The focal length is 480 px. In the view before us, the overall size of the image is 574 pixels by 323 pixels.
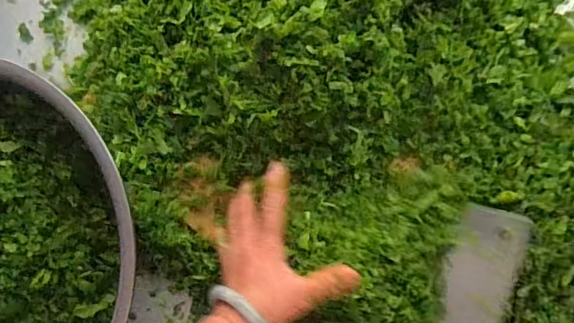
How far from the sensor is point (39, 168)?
46.0cm

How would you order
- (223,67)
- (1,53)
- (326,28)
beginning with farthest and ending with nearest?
(1,53) → (223,67) → (326,28)

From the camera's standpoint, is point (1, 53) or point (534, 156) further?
point (1, 53)

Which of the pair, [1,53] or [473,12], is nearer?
[473,12]

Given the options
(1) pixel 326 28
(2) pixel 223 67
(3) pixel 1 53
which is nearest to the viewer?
(1) pixel 326 28

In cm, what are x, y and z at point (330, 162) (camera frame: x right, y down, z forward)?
(3.8, 0.2, 47.6)

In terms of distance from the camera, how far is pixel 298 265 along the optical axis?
0.433 m

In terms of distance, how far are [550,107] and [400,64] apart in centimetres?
14.5

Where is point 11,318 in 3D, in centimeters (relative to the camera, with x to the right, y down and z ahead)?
(-31.1, 17.7, 48.4)

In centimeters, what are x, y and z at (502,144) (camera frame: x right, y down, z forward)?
(19.1, -1.2, 48.4)

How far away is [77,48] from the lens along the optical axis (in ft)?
1.784

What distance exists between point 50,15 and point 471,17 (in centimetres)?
45.4

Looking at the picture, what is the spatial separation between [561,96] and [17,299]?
22.90 inches

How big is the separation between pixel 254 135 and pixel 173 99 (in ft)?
0.322

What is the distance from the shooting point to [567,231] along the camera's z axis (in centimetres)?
49.5

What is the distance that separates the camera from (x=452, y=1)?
0.476 m

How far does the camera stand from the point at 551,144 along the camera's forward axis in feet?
1.641

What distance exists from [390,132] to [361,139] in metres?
0.030

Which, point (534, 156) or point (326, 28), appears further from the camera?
point (534, 156)

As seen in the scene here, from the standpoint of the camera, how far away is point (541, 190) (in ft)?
1.586

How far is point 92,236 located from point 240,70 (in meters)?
0.226

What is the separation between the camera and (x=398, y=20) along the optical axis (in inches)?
18.52

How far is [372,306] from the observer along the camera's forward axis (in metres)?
0.416
